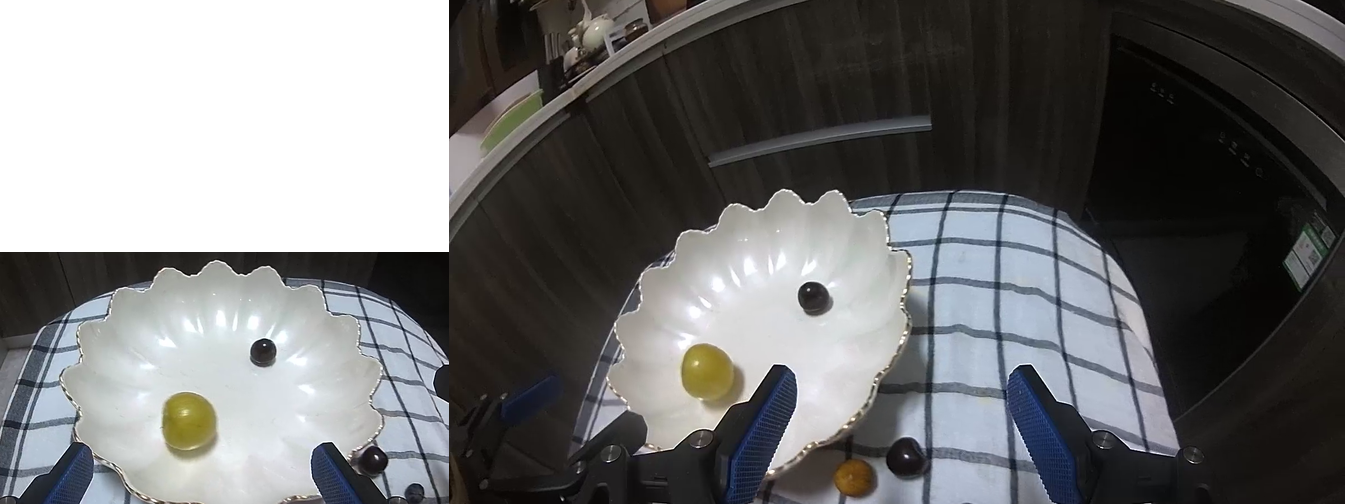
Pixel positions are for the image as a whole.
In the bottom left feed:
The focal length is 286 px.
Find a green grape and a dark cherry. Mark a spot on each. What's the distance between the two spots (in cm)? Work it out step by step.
Green grape: at (189, 420), depth ≈ 21.8 cm
Dark cherry: at (372, 459), depth ≈ 21.6 cm
Difference across the image ≈ 16.9 cm
Depth difference = 21.8 - 21.6 = 0.2 cm
Straight-line distance = √(difference across the image² + depth difference²) = √(16.9² + 0.2²) = 16.9 cm
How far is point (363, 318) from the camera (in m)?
0.36
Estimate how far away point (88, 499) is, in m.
0.22
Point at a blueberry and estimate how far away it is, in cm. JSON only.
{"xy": [413, 493], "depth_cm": 19.2}
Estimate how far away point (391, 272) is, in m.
0.69
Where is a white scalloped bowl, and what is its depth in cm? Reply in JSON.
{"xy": [130, 347], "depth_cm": 30.1}
